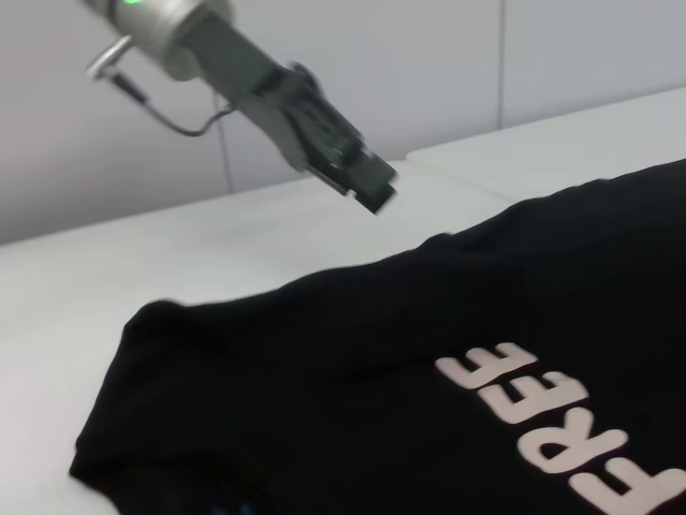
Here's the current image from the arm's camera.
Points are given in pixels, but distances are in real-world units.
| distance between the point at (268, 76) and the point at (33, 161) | 39.1 centimeters. |
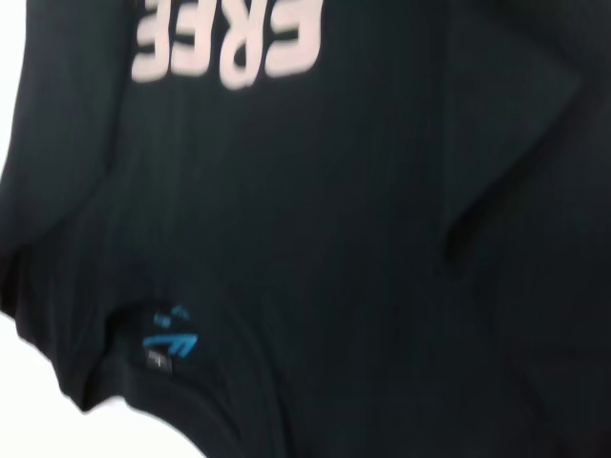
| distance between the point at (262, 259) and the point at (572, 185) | 14.4 centimeters. |
